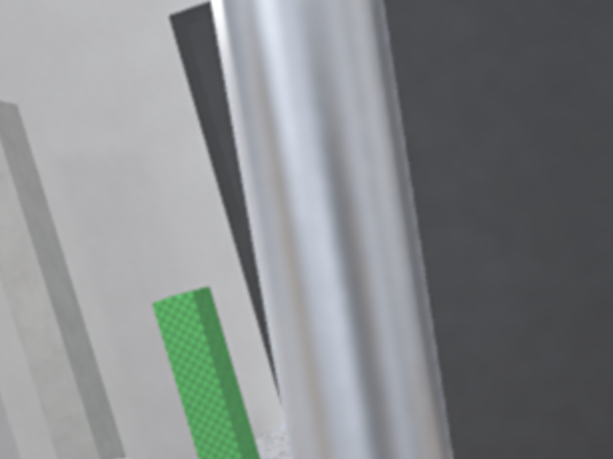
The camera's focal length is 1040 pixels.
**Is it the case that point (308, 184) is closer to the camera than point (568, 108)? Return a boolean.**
True

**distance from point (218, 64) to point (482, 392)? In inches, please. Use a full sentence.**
The Euclidean distance from point (218, 64) to point (482, 392) measures 9 inches.

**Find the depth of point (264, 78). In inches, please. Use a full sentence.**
The distance between the lens and point (264, 78) is 15 inches.

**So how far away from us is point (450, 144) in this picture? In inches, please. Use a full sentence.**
The camera's distance to point (450, 144) comes out to 22 inches.

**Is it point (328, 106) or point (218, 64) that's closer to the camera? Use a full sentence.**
Measured from the camera, the closer of point (328, 106) and point (218, 64) is point (328, 106).

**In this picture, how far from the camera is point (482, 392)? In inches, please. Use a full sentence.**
Point (482, 392) has a depth from the camera of 22 inches.

